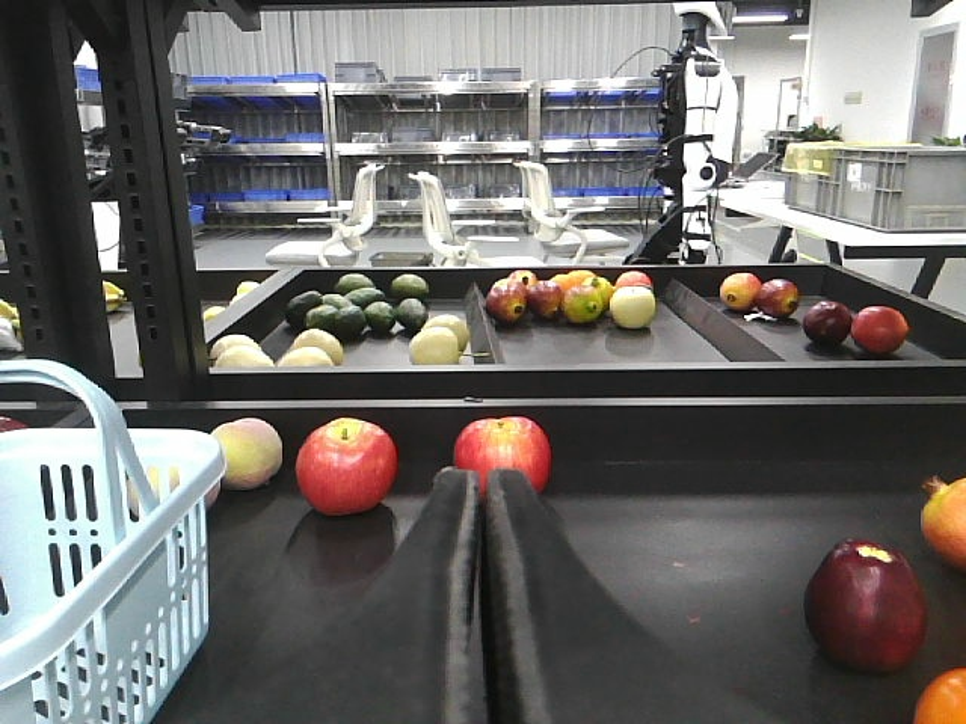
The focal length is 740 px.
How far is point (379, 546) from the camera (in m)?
0.69
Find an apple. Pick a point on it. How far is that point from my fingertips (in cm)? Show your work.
Where the fingertips would meet: pixel (478, 527), depth ≈ 12.0 cm
Apple: pixel (504, 448), depth ≈ 72.7 cm
Ahead = object depth - fingertip depth = 72.7 - 12.0 = 60.7 cm
Right of the fingertips ≈ 2.6 cm
Down from the fingertips ≈ 7.5 cm
Straight-line distance = √(ahead² + right² + down²) = √(60.7² + 2.6² + 7.5²) = 61.2 cm
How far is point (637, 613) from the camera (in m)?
0.59
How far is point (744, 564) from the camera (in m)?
0.66
